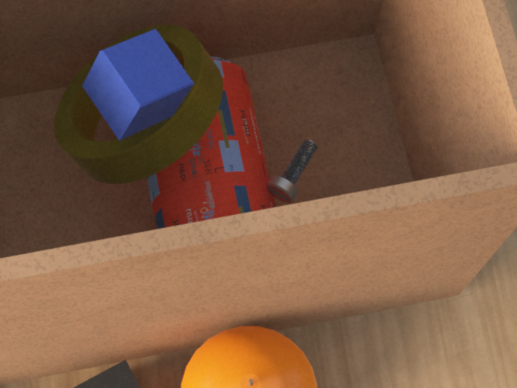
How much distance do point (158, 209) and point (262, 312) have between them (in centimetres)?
8.8

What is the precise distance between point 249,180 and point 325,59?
14.2 cm

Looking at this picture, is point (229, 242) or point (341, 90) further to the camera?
point (341, 90)

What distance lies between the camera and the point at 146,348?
65.5 cm

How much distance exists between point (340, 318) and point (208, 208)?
12.1 centimetres

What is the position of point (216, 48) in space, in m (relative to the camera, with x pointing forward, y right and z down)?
(0.725, -0.028, -0.096)

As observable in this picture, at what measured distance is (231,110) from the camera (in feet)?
2.154

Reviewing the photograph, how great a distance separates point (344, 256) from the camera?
0.545m

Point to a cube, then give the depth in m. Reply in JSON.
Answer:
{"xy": [137, 83], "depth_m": 0.546}

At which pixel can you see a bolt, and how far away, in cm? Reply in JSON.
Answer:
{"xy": [292, 173], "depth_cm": 65.1}

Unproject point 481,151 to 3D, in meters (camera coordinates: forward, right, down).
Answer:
(0.561, 0.115, -0.022)

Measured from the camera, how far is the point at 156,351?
0.667 meters

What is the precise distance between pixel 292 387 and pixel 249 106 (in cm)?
17.6

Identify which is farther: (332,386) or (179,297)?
(332,386)

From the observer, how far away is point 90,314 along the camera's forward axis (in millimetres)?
550

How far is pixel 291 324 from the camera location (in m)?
0.675

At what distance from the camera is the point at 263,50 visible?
74.2cm

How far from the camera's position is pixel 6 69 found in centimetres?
69.2

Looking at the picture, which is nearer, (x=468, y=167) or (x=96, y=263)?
(x=96, y=263)
